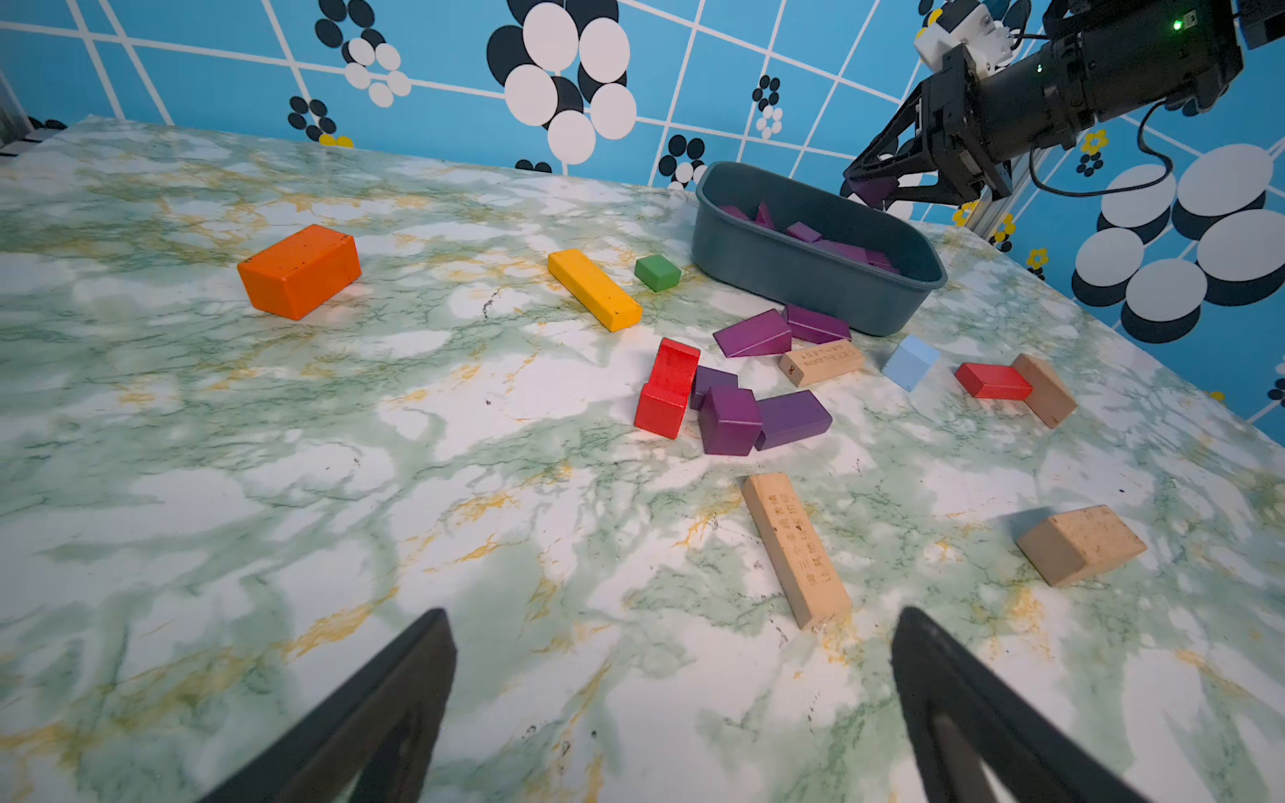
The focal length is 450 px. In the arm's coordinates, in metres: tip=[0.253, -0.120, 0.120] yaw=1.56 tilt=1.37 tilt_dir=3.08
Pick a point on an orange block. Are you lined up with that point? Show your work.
Orange block: at (292, 277)
Spot straight below the gripper: (593, 772)
Error right in the picture ≈ -0.209 m
Error up in the picture ≈ 0.199 m
Picture right, in the arm's axes = (cos(yaw), sin(yaw)) = (cos(1.56), sin(1.56)) = (0.011, 1.000)
Picture up, in the arm's axes = (-sin(yaw), cos(yaw)) = (-1.000, 0.011)
Move = error right * picture right + error up * picture up = -0.209 * (0.011, 1.000) + 0.199 * (-1.000, 0.011) = (-0.201, -0.207) m
Target = tip + move = (0.253, -0.120) + (-0.201, -0.207) = (0.052, -0.327) m
Distance to move = sqrt((-0.201)^2 + (-0.207)^2) = 0.289 m
Lined up (within 0.02 m)? 0.289 >= 0.02, so no
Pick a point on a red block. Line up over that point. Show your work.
Red block: at (988, 380)
Spot straight below the gripper: (593, 772)
Error right in the picture ≈ 0.314 m
Error up in the picture ≈ 0.266 m
Picture right, in the arm's axes = (cos(yaw), sin(yaw)) = (cos(1.56), sin(1.56)) = (0.011, 1.000)
Picture up, in the arm's axes = (-sin(yaw), cos(yaw)) = (-1.000, 0.011)
Move = error right * picture right + error up * picture up = 0.314 * (0.011, 1.000) + 0.266 * (-1.000, 0.011) = (-0.263, 0.317) m
Target = tip + move = (0.253, -0.120) + (-0.263, 0.317) = (-0.010, 0.197) m
Distance to move = sqrt((-0.263)^2 + 0.317^2) = 0.412 m
Lined up already (within 0.02 m)? 0.412 >= 0.02, so no
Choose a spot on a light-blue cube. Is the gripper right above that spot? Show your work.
Light-blue cube: at (917, 355)
Spot straight below the gripper: (593, 772)
Error right in the picture ≈ 0.230 m
Error up in the picture ≈ 0.258 m
Picture right, in the arm's axes = (cos(yaw), sin(yaw)) = (cos(1.56), sin(1.56)) = (0.011, 1.000)
Picture up, in the arm's axes = (-sin(yaw), cos(yaw)) = (-1.000, 0.011)
Move = error right * picture right + error up * picture up = 0.230 * (0.011, 1.000) + 0.258 * (-1.000, 0.011) = (-0.255, 0.233) m
Target = tip + move = (0.253, -0.120) + (-0.255, 0.233) = (-0.002, 0.113) m
Distance to move = sqrt((-0.255)^2 + 0.233^2) = 0.345 m
Lined up (within 0.02 m)? 0.345 >= 0.02, so no
